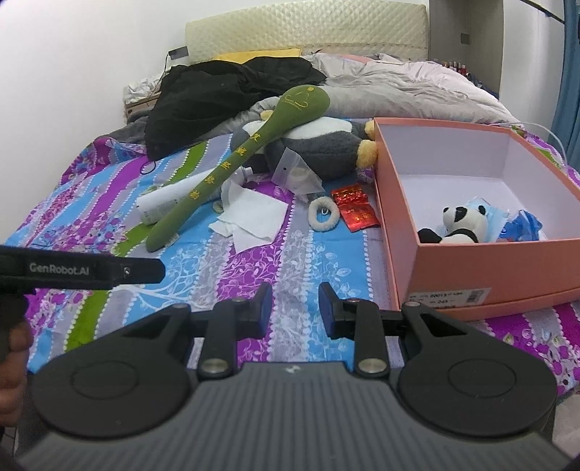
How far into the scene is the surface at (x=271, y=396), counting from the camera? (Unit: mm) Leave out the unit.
45
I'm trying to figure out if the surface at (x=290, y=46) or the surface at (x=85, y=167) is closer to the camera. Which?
surface at (x=85, y=167)
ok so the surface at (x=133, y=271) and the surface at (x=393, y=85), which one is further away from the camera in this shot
surface at (x=393, y=85)
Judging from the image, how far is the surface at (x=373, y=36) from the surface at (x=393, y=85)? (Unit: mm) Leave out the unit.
1101
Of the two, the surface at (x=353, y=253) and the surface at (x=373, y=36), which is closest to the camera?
surface at (x=353, y=253)
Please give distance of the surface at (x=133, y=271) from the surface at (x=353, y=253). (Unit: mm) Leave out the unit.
274
